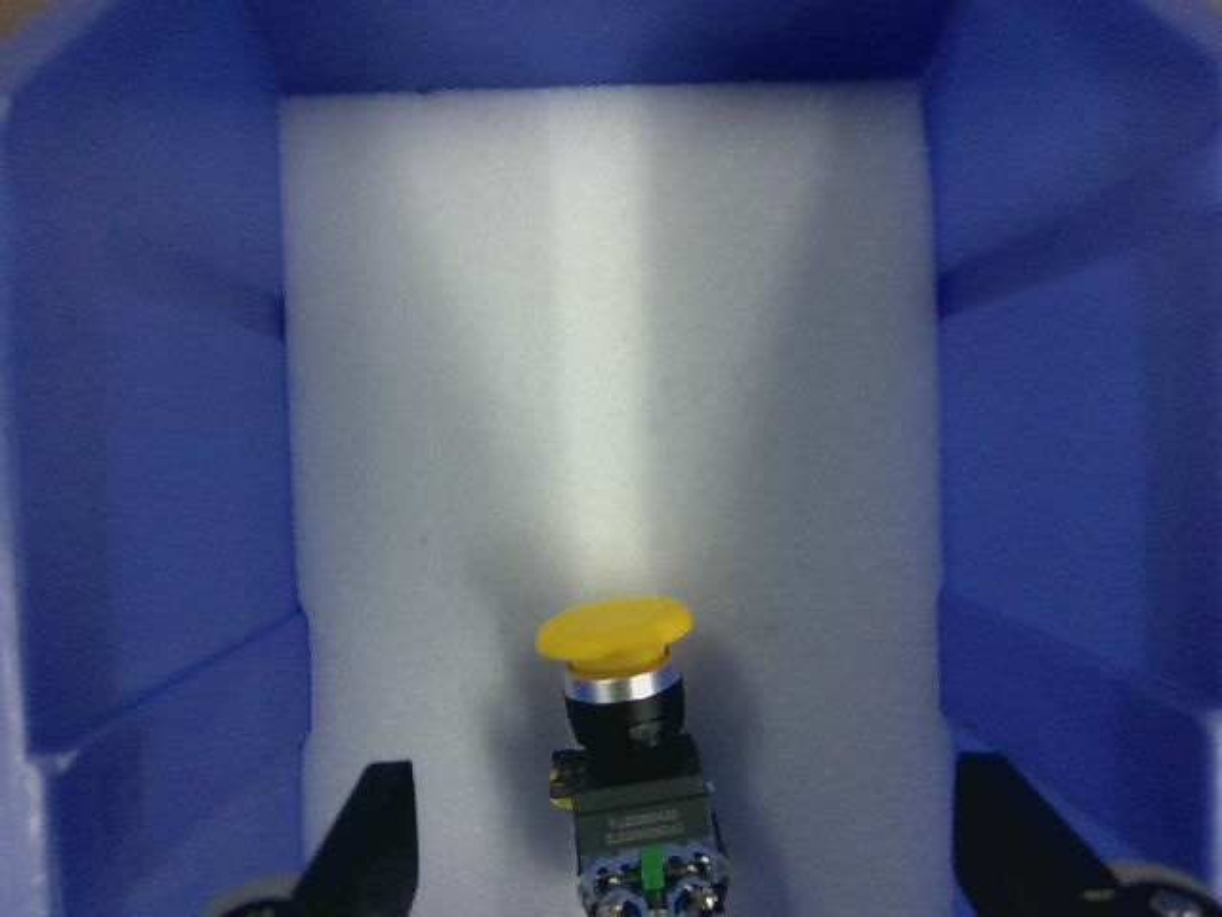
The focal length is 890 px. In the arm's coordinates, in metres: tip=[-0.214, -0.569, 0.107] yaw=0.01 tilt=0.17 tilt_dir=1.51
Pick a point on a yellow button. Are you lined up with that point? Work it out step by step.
Yellow button: at (621, 734)
Where the gripper would land: (663, 714)
Offset right in the picture ≈ -0.010 m
Offset up in the picture ≈ -0.005 m
Picture right, in the arm's axes = (cos(yaw), sin(yaw)) = (cos(0.01), sin(0.01)) = (1.000, 0.010)
Picture up, in the arm's axes = (-sin(yaw), cos(yaw)) = (-0.010, 1.000)
Move = offset right × picture right + offset up × picture up = -0.010 × (1.000, 0.010) + (-0.005) × (-0.010, 1.000) = (-0.010, -0.005) m
Goal = tip + move = (-0.214, -0.569) + (-0.010, -0.005) = (-0.224, -0.574) m
Length of the move = √((-0.010)² + (-0.005)²) = 0.011 m
Lined up (within 0.02 m)? 0.011 < 0.02, so yes
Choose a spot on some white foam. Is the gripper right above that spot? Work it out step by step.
White foam: at (611, 325)
Where the gripper would land: (663, 714)
Offset right in the picture ≈ -0.010 m
Offset up in the picture ≈ 0.098 m
Picture right, in the arm's axes = (cos(yaw), sin(yaw)) = (cos(0.01), sin(0.01)) = (1.000, 0.010)
Picture up, in the arm's axes = (-sin(yaw), cos(yaw)) = (-0.010, 1.000)
Move = offset right × picture right + offset up × picture up = -0.010 × (1.000, 0.010) + 0.098 × (-0.010, 1.000) = (-0.011, 0.098) m
Goal = tip + move = (-0.214, -0.569) + (-0.011, 0.098) = (-0.225, -0.471) m
Length of the move = √((-0.011)² + 0.098²) = 0.099 m
Lined up (within 0.02 m)? 0.099 ≥ 0.02, so no
